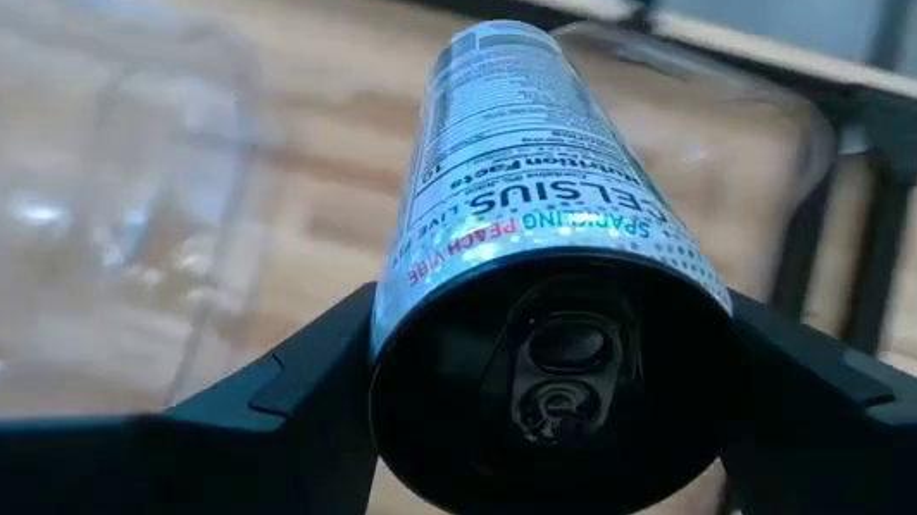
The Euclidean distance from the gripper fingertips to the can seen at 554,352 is 1.2 in.
